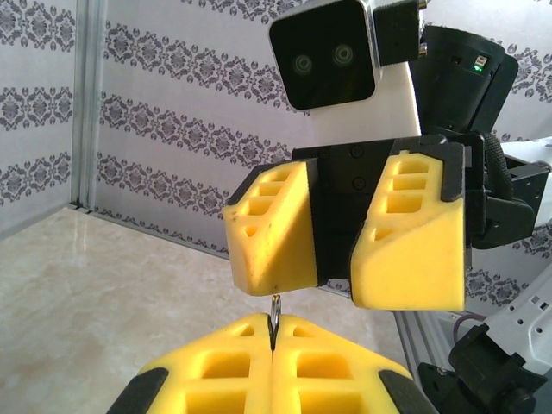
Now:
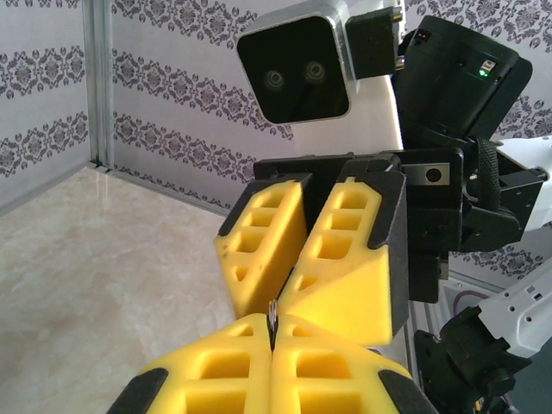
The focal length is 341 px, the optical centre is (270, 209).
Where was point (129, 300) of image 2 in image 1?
[114, 340]
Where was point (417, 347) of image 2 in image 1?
[422, 379]
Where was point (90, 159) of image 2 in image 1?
[70, 201]
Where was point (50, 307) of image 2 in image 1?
[22, 350]
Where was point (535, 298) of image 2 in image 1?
[541, 308]
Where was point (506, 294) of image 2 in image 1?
[511, 308]
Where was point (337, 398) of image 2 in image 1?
on the gripper
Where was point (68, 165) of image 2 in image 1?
[47, 205]
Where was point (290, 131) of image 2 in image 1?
hidden
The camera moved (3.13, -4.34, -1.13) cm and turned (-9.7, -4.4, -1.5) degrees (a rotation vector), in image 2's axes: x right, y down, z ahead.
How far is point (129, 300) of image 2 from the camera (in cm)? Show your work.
In image 1: (114, 340)
Lens distortion: small
With the camera's turn undone = (114, 340) rotated by (9.7, 4.4, 1.5) degrees = (149, 271)
Parallax in y = 271 - 300 = -29 px
Pixels from centre = 271 - 209 = 62 px
Depth = (focal length * move down - pixels from centre * move ahead) / parallax = (341 * (-4.34) - 62 * (-1.13)) / (-29) = (-1479.94 - (-70.06)) / (-29) = -1409.88 / (-29) = 48.6 cm
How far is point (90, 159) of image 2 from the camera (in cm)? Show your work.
In image 1: (70, 201)
Lens distortion: small
With the camera's turn undone = (70, 201) rotated by (9.7, 4.4, 1.5) degrees = (101, 139)
Parallax in y = 139 - 159 = -20 px
Pixels from centre = 139 - 209 = -70 px
Depth = (focal length * move down - pixels from centre * move ahead) / parallax = (341 * (-4.34) - (-70) * (-1.13)) / (-20) = (-1479.94 - 79.1) / (-20) = -1559.04 / (-20) = 78.0 cm
